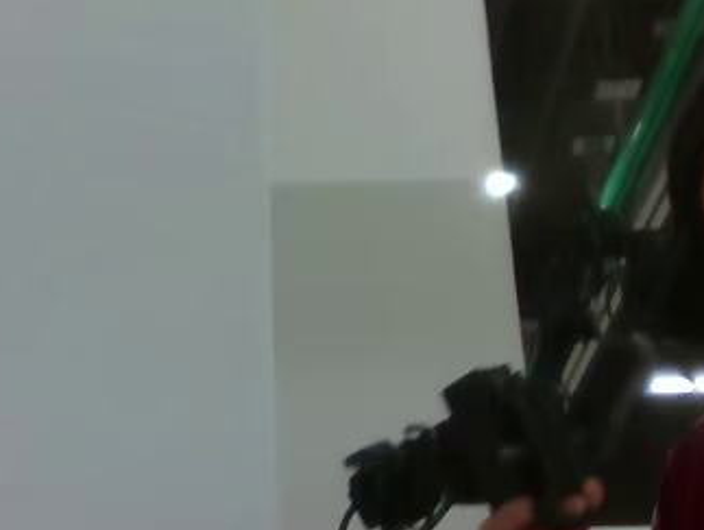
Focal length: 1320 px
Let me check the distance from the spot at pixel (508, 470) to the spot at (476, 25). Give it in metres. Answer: 1.45 m
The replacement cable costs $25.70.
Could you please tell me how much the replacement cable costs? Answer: It costs $25.70.
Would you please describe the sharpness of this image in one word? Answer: Blurry
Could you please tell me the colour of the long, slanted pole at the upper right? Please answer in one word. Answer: Green
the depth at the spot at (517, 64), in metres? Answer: 5.28 m
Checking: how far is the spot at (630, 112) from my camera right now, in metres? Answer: 5.45 m
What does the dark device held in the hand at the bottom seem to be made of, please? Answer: It seems to be made mostly of black plastic, possibly with some metal parts.
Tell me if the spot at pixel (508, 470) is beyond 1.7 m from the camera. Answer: No
